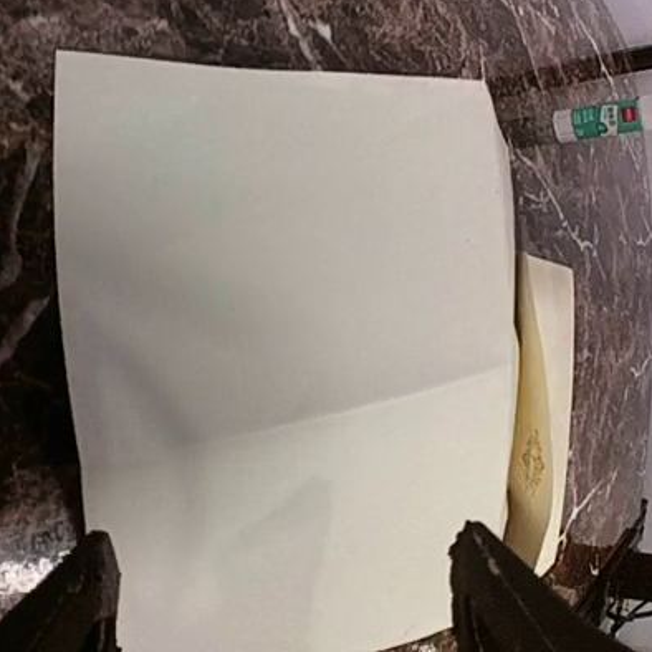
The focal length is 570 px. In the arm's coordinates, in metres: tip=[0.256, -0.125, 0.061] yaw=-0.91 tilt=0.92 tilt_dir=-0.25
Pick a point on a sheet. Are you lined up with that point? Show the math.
Sheet: at (285, 242)
Spot straight below the gripper: (137, 494)
Error right in the picture ≈ 0.047 m
Error up in the picture ≈ 0.065 m
Picture right, in the arm's axes = (cos(yaw), sin(yaw)) = (cos(-0.91), sin(-0.91)) = (0.614, -0.790)
Picture up, in the arm's axes = (-sin(yaw), cos(yaw)) = (0.790, 0.614)
Move = error right × picture right + error up × picture up = 0.047 × (0.614, -0.790) + 0.065 × (0.790, 0.614) = (0.080, 0.003) m
Goal = tip + move = (0.256, -0.125) + (0.080, 0.003) = (0.336, -0.122) m
Length of the move = √(0.080² + 0.003²) = 0.080 m
Lined up (within 0.02 m)? 0.080 ≥ 0.02, so no
